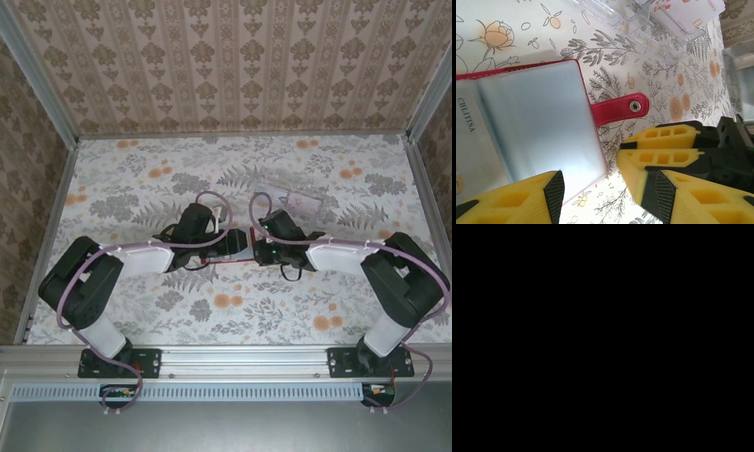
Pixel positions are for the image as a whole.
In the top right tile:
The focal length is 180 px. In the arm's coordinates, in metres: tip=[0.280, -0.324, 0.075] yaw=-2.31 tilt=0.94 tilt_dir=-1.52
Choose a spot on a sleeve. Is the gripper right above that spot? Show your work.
Sleeve: pixel (467, 114)
Where the gripper would land: (562, 169)
Gap right in the picture ≈ -0.058 m
Gap up in the picture ≈ 0.034 m
Picture right, in the arm's axes = (cos(yaw), sin(yaw)) = (cos(-2.31), sin(-2.31)) = (-0.674, -0.739)
Picture up, in the arm's axes = (-sin(yaw), cos(yaw)) = (0.739, -0.674)
Move = gap right × picture right + gap up × picture up = -0.058 × (-0.674, -0.739) + 0.034 × (0.739, -0.674) = (0.064, 0.020) m
New position = tip + move = (0.280, -0.324) + (0.064, 0.020) = (0.344, -0.304) m
Distance to move = √(0.064² + 0.020²) = 0.067 m
Lined up (within 0.02 m)? 0.067 ≥ 0.02, so no
